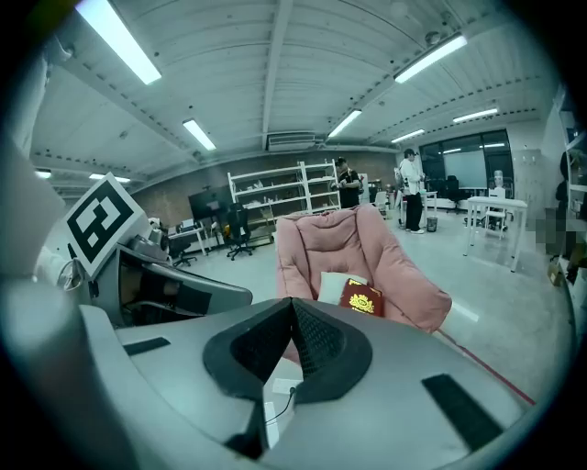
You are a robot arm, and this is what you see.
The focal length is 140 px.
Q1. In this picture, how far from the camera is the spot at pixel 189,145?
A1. around 2.57 m

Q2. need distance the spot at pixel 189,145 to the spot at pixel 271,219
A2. around 2.85 m

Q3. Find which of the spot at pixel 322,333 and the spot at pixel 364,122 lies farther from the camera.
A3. the spot at pixel 364,122

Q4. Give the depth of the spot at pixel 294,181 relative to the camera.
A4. around 3.95 m

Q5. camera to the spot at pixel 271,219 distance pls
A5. around 3.63 m

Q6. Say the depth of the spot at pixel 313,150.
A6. around 3.95 m

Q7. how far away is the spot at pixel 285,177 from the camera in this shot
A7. around 3.89 m

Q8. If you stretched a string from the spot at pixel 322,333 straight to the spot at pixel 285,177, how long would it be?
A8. around 4.18 m

